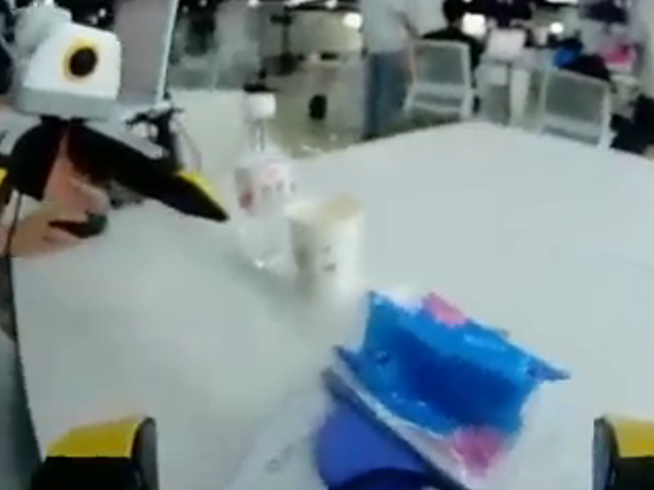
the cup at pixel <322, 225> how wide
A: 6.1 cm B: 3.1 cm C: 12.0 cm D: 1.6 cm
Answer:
A: 6.1 cm
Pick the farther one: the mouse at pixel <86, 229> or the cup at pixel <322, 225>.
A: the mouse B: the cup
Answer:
A: the mouse
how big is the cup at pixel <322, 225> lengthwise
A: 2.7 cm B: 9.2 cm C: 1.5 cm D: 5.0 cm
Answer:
B: 9.2 cm
